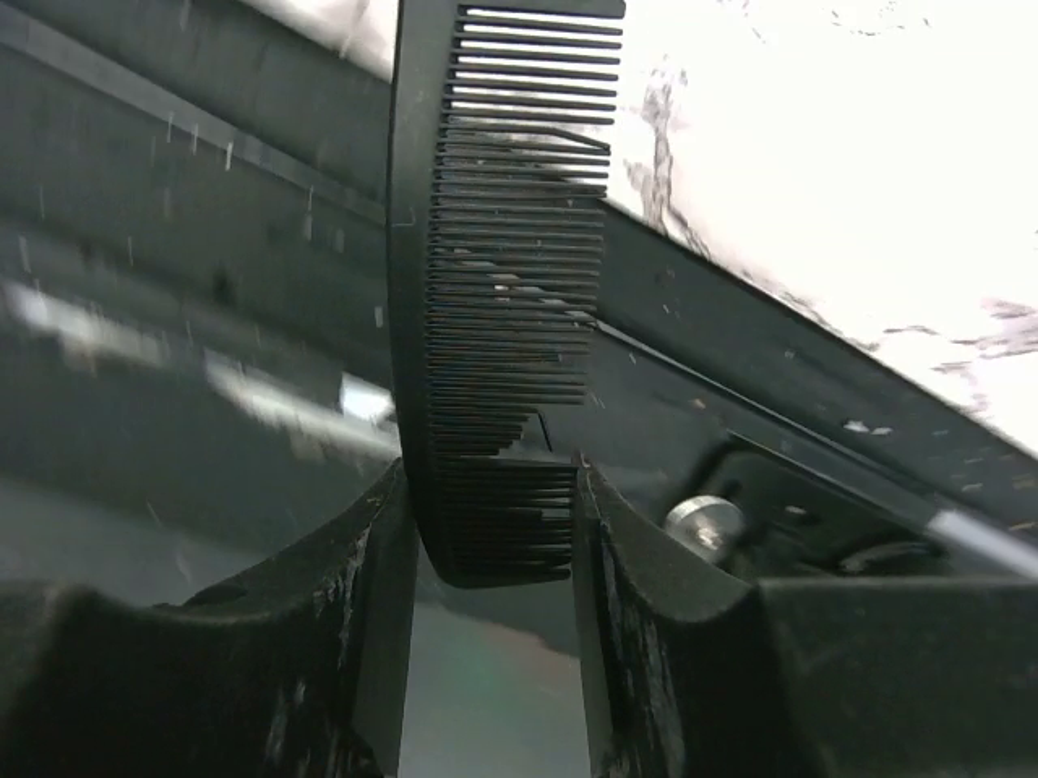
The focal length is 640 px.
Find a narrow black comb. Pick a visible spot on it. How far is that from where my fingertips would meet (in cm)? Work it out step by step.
Where the fingertips would meet: at (497, 476), depth ≈ 14.9 cm
Narrow black comb: at (503, 89), depth ≈ 10.1 cm
Ahead = object depth - fingertip depth = 10.1 - 14.9 = -4.8 cm
Right of the fingertips ≈ 0.3 cm
Down from the fingertips ≈ -6.8 cm
Distance = √(ahead² + right² + down²) = √((-4.8)² + 0.3² + (-6.8)²) = 8.3 cm
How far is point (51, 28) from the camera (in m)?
0.15
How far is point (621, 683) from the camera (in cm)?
6.9
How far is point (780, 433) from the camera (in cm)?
23.0
